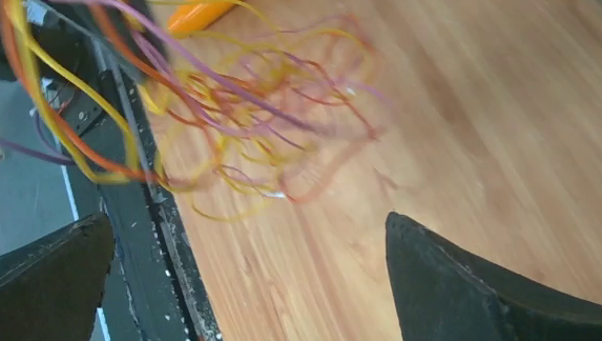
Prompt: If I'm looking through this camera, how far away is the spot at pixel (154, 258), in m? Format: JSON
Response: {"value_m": 0.458}

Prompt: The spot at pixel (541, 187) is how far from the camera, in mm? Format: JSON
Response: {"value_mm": 281}

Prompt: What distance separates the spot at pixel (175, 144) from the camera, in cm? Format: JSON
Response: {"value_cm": 45.2}

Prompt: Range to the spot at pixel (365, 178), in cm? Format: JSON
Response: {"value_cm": 34.1}

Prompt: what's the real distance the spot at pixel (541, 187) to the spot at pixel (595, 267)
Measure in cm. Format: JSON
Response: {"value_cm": 5.1}

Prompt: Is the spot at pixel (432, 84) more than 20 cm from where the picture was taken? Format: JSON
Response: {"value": true}

